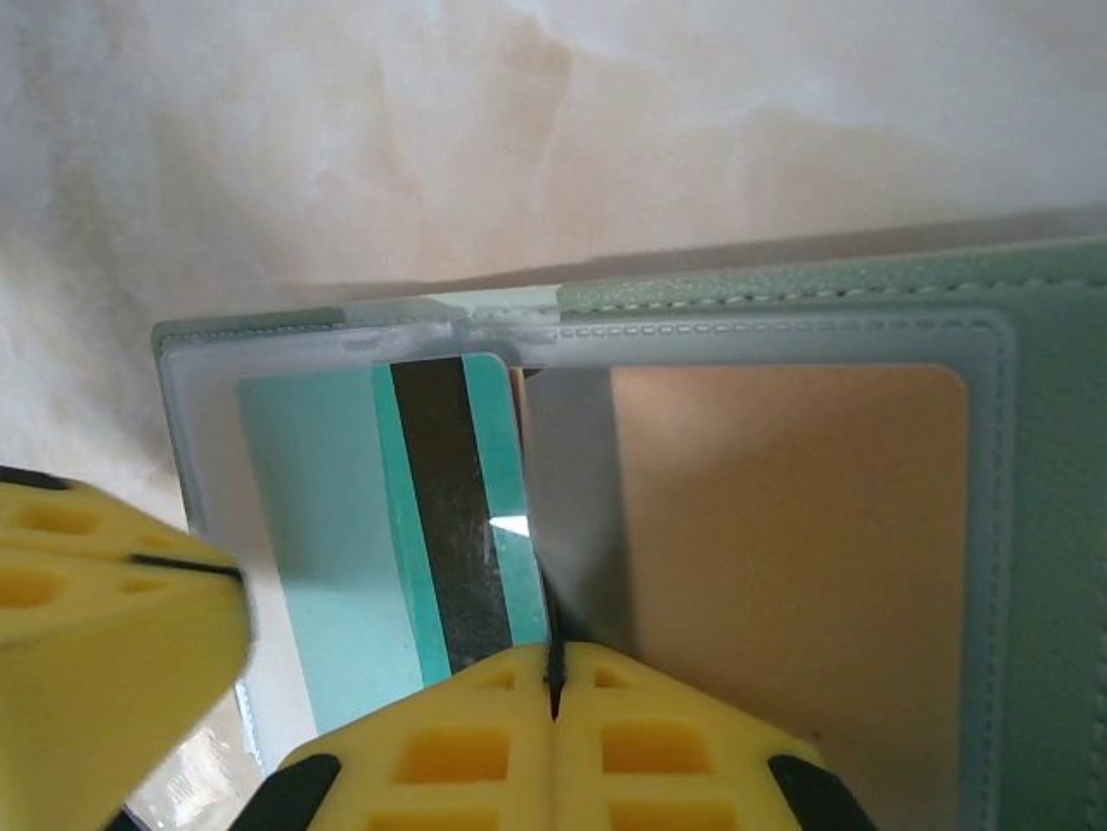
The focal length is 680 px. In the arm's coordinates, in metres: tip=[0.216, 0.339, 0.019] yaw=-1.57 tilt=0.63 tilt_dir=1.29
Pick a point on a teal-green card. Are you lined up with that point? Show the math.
Teal-green card: pixel (329, 537)
Where the gripper would land, going straight down: (575, 664)
Gap right in the picture: about -0.052 m
Gap up in the picture: about 0.006 m
Picture right, in the arm's axes = (cos(yaw), sin(yaw)) = (cos(-1.57), sin(-1.57)) = (0.001, -1.000)
Picture up, in the arm's axes = (-sin(yaw), cos(yaw)) = (1.000, 0.001)
Move = gap right * picture right + gap up * picture up = -0.052 * (0.001, -1.000) + 0.006 * (1.000, 0.001) = (0.006, 0.052) m
New position = tip + move = (0.216, 0.339) + (0.006, 0.052) = (0.222, 0.391) m
Length of the move = sqrt(0.006^2 + 0.052^2) = 0.052 m
Lined up (within 0.02 m)? 0.052 >= 0.02, so no
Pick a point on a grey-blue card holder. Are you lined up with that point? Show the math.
Grey-blue card holder: pixel (1038, 572)
Where the gripper would land, going straight down: (575, 664)
Gap right in the picture: about 0.050 m
Gap up in the picture: about 0.029 m
Picture right, in the arm's axes = (cos(yaw), sin(yaw)) = (cos(-1.57), sin(-1.57)) = (0.001, -1.000)
Picture up, in the arm's axes = (-sin(yaw), cos(yaw)) = (1.000, 0.001)
Move = gap right * picture right + gap up * picture up = 0.050 * (0.001, -1.000) + 0.029 * (1.000, 0.001) = (0.029, -0.050) m
New position = tip + move = (0.216, 0.339) + (0.029, -0.050) = (0.245, 0.289) m
Length of the move = sqrt(0.029^2 + (-0.050)^2) = 0.058 m
Lined up (within 0.02 m)? 0.058 >= 0.02, so no
